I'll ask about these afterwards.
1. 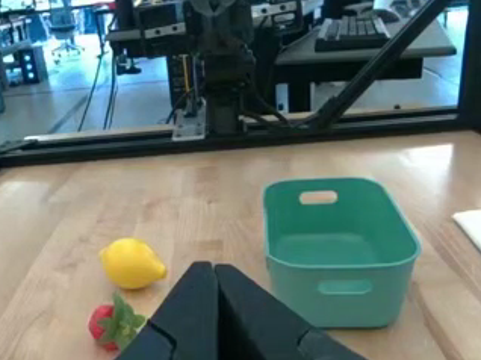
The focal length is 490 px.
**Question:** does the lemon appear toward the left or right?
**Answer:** Left

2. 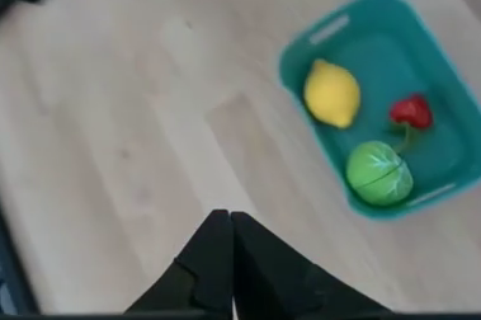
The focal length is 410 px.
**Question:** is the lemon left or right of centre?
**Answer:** Right

